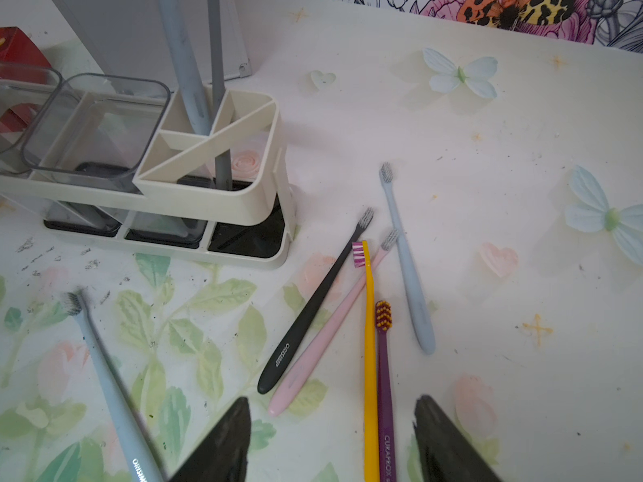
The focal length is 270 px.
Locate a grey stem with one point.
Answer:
(220, 158)

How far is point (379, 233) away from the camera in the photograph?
0.28 metres

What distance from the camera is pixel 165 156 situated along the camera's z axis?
7.03 inches

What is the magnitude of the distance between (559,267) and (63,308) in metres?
0.47

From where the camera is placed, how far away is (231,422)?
79mm

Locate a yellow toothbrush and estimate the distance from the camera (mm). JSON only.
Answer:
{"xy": [368, 356], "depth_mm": 219}

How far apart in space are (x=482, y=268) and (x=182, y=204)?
0.864 feet

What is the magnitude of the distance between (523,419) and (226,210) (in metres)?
0.27

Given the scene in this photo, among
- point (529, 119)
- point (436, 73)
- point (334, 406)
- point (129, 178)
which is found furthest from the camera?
point (436, 73)

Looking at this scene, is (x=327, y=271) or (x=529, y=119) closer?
(x=327, y=271)

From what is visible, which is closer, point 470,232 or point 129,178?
point 129,178

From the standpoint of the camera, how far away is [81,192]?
7.14 inches

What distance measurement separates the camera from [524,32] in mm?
433

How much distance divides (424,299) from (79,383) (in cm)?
29.7

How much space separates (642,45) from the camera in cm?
40.9

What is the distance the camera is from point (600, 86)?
14.41 inches

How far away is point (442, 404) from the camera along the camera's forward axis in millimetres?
213

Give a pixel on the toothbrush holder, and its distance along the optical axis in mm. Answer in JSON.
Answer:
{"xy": [203, 205], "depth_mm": 172}

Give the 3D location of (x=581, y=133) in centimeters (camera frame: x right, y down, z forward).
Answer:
(32.6, -12.5, 33.3)

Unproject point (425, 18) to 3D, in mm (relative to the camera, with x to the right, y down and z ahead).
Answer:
(163, -321, 429)
